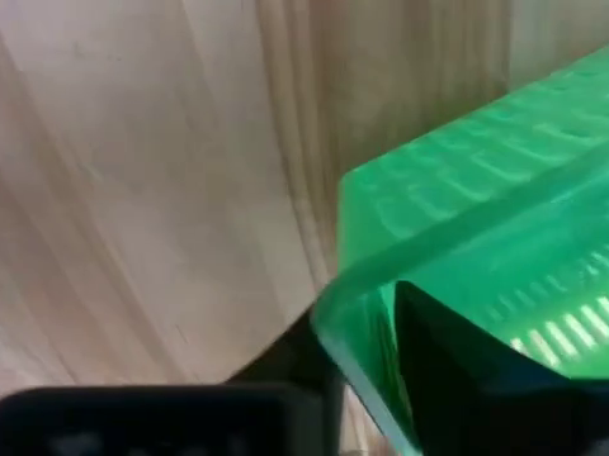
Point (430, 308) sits 8.6 centimeters from the camera.
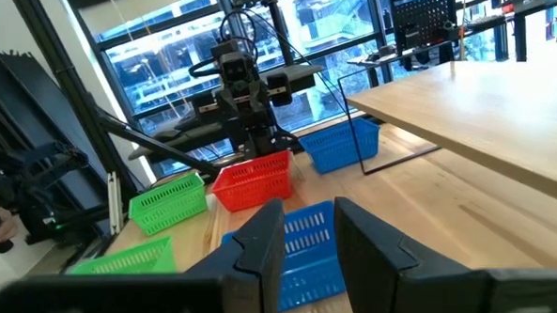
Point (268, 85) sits 60.8 centimeters from the camera.
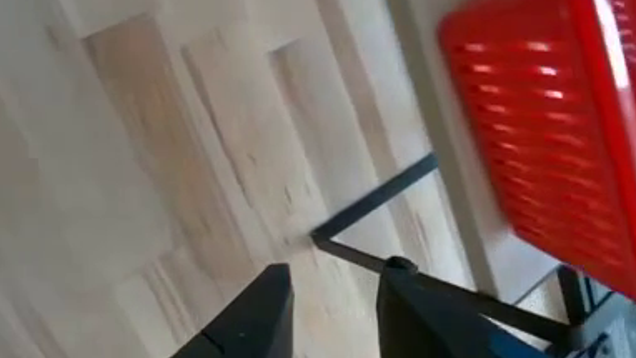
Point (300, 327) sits 34.7 centimeters from the camera.
